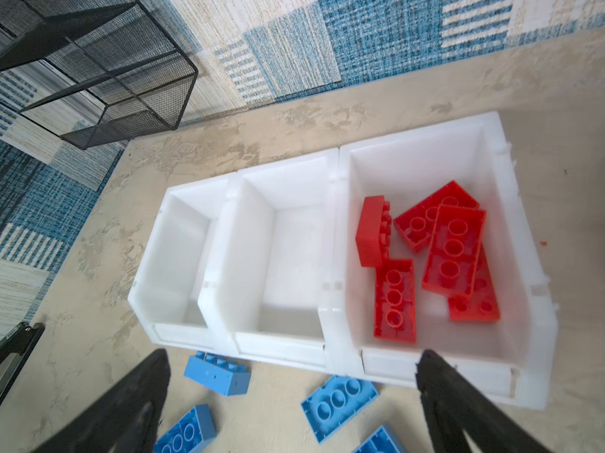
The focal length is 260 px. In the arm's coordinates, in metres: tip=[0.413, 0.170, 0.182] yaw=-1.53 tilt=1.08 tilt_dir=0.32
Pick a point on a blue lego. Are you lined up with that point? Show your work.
Blue lego: pixel (345, 395)
Spot straight below the gripper: (367, 379)
Offset right in the picture ≈ -0.025 m
Offset up in the picture ≈ -0.010 m
Picture right, in the arm's axes = (cos(yaw), sin(yaw)) = (cos(-1.53), sin(-1.53)) = (0.041, -0.999)
Picture up, in the arm's axes = (-sin(yaw), cos(yaw)) = (0.999, 0.041)
Move = offset right * picture right + offset up * picture up = -0.025 * (0.041, -0.999) + (-0.010) * (0.999, 0.041) = (-0.011, 0.025) m
New position = tip + move = (0.413, 0.170) + (-0.011, 0.025) = (0.402, 0.195) m
Distance to move = sqrt((-0.011)^2 + 0.025^2) = 0.027 m
Lined up (within 0.02 m)? 0.027 >= 0.02, so no
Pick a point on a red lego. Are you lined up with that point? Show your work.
Red lego: pixel (413, 224)
Spot straight below the gripper: (367, 379)
Offset right in the picture ≈ 0.059 m
Offset up in the picture ≈ 0.118 m
Picture right, in the arm's axes = (cos(yaw), sin(yaw)) = (cos(-1.53), sin(-1.53)) = (0.041, -0.999)
Picture up, in the arm's axes = (-sin(yaw), cos(yaw)) = (0.999, 0.041)
Move = offset right * picture right + offset up * picture up = 0.059 * (0.041, -0.999) + 0.118 * (0.999, 0.041) = (0.120, -0.054) m
New position = tip + move = (0.413, 0.170) + (0.120, -0.054) = (0.533, 0.116) m
Distance to move = sqrt(0.120^2 + (-0.054)^2) = 0.132 m
Lined up (within 0.02 m)? 0.132 >= 0.02, so no
